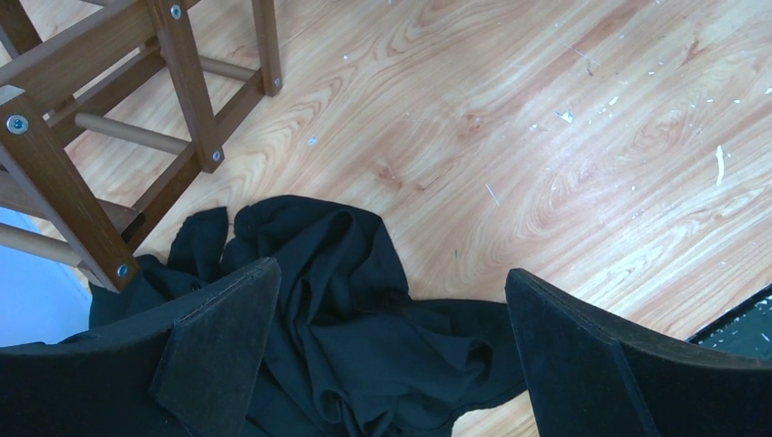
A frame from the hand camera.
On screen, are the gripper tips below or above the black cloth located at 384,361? above
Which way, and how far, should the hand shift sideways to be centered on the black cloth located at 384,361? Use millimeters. left by 6
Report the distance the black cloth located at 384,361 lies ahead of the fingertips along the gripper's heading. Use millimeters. 32
